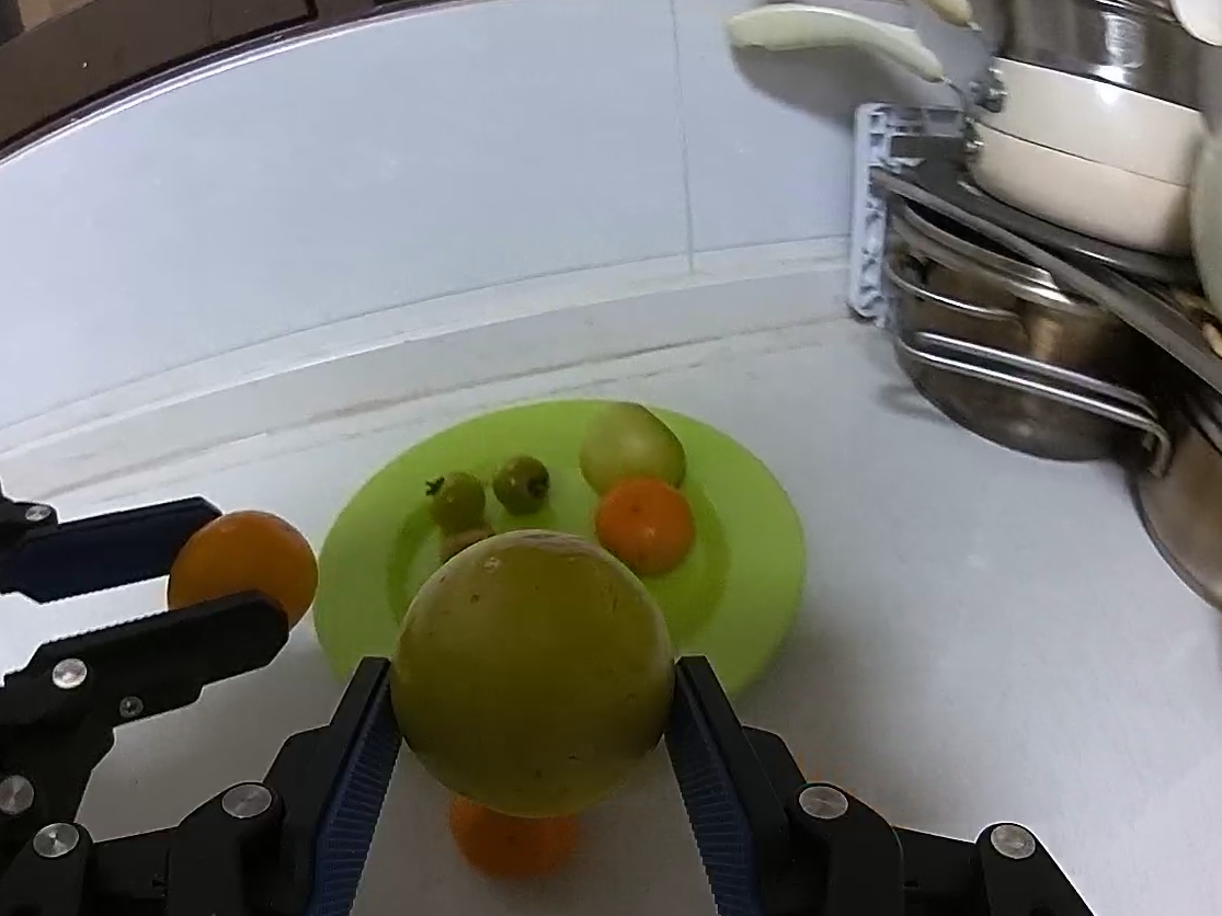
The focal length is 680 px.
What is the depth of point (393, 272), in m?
0.411
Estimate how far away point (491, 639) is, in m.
0.095
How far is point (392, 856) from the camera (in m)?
0.211
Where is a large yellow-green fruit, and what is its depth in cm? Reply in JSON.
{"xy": [532, 683], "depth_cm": 9.3}
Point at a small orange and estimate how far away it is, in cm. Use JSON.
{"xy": [233, 554], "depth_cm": 13.7}
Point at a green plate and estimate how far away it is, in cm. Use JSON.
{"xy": [732, 598], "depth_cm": 26.8}
